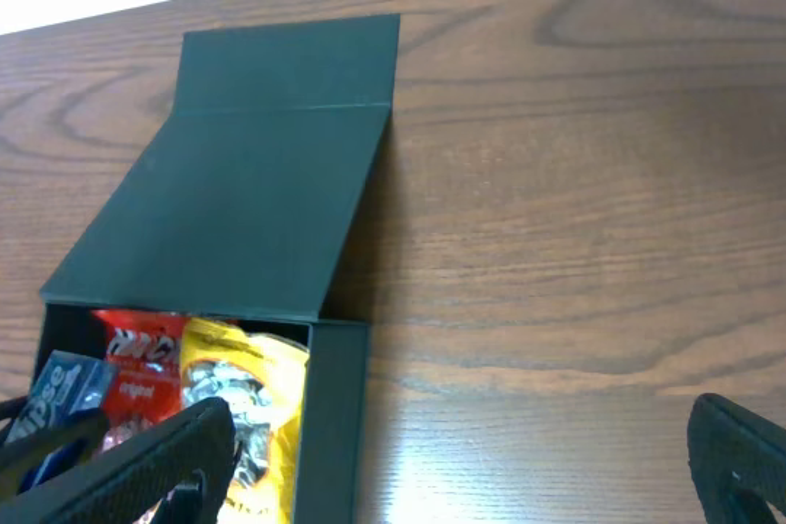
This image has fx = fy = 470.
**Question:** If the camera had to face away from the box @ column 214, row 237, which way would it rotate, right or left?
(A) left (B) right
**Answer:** B

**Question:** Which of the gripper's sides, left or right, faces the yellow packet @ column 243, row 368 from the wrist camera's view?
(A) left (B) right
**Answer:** A

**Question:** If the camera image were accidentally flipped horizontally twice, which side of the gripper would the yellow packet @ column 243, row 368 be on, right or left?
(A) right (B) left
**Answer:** B

